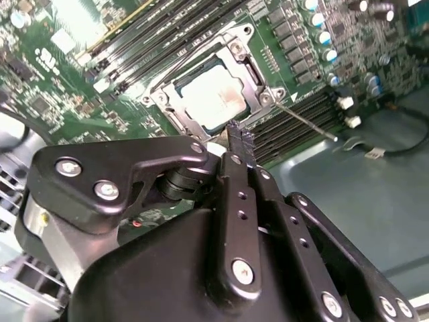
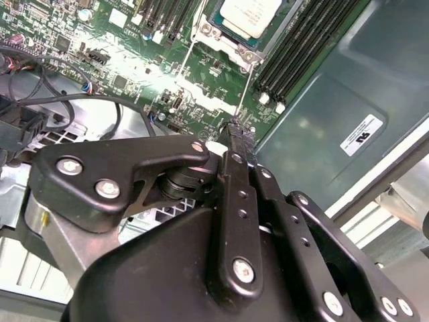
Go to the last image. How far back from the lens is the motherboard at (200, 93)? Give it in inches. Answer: Approximately 10.8 in
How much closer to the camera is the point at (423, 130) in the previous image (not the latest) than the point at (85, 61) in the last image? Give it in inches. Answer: 2.4 in
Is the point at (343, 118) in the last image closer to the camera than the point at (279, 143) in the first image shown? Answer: Yep
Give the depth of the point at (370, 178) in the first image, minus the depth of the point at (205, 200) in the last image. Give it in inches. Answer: 3.0 in
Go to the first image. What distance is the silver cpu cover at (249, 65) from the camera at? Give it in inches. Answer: Approximately 8.0 in
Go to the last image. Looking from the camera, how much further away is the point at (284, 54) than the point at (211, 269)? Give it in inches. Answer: Approximately 7.6 in
